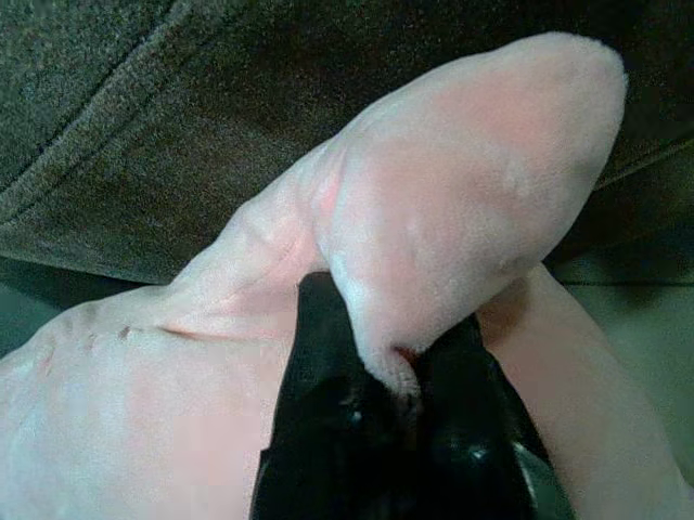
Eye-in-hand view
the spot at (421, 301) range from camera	6.1cm
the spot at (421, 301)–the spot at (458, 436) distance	1.8cm
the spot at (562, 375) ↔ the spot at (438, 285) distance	4.9cm
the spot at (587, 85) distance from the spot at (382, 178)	3.3cm
